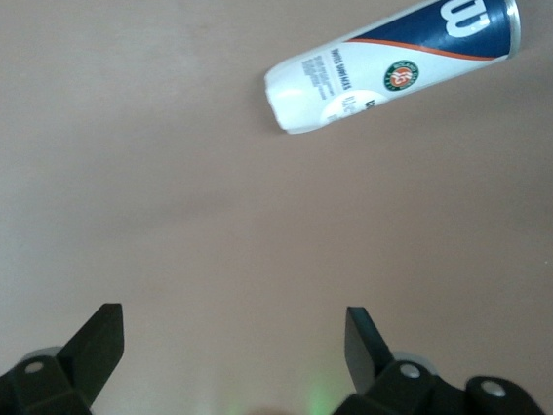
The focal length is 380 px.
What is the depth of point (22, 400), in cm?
8.9
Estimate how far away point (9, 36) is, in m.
0.449
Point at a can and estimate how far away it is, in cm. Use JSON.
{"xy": [464, 29], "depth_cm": 29.9}
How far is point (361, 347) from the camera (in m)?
0.124
